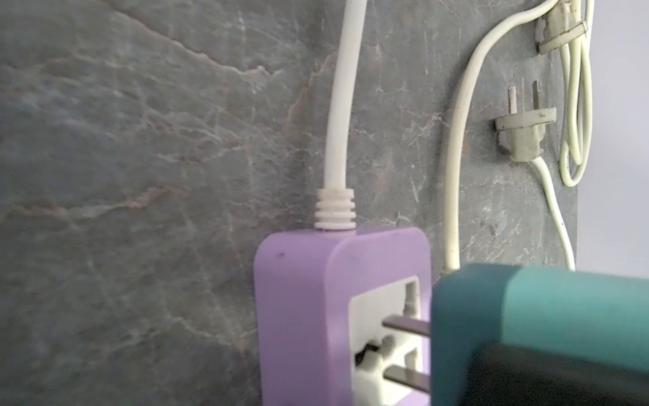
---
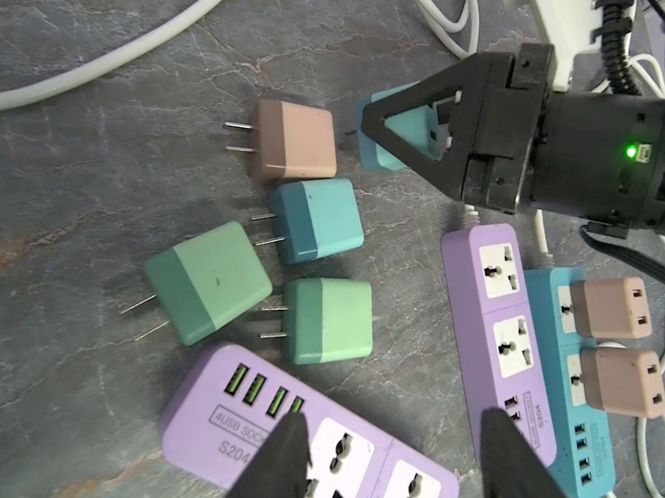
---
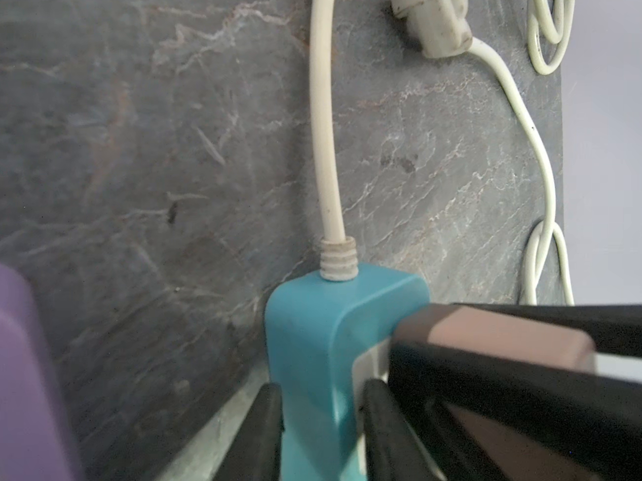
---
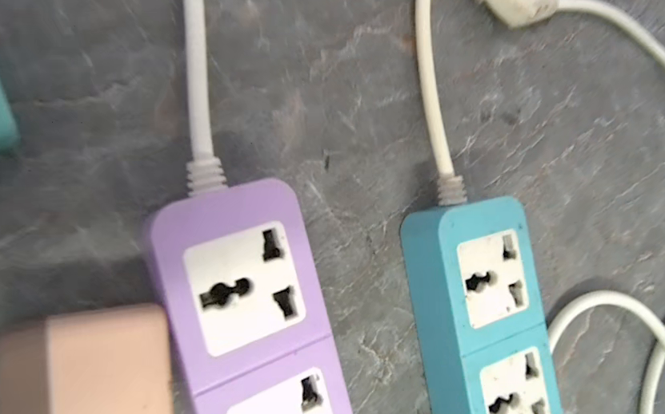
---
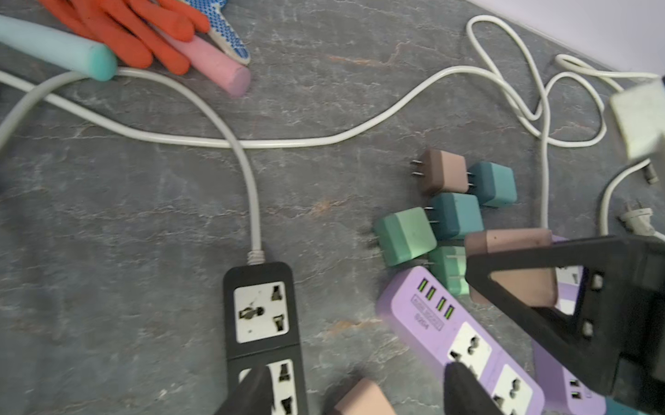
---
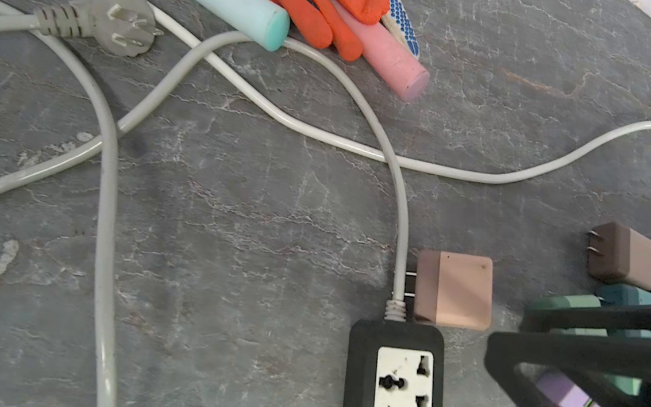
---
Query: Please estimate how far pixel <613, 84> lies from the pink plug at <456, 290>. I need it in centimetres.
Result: Approximately 30.6 cm
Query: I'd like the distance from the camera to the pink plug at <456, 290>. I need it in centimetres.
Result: Approximately 22.9 cm
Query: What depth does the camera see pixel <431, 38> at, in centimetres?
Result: Approximately 32.3 cm
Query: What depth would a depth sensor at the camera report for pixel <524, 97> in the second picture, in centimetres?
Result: Approximately 14.9 cm
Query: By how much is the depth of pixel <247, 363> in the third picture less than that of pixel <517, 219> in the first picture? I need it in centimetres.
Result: 15.5 cm
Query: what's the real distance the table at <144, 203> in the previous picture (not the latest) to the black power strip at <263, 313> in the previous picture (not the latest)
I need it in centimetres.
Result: Approximately 12.6 cm
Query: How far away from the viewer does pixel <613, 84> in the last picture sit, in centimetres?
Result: Approximately 37.1 cm
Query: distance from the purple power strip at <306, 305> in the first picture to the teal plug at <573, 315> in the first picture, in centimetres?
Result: Approximately 5.4 cm
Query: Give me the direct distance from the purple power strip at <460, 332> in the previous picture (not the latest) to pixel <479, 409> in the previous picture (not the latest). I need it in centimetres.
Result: Approximately 20.8 cm
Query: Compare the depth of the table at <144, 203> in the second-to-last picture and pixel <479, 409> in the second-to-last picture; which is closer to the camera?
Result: Pixel <479, 409> in the second-to-last picture
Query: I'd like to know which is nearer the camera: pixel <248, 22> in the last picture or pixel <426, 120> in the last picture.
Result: Pixel <248, 22> in the last picture
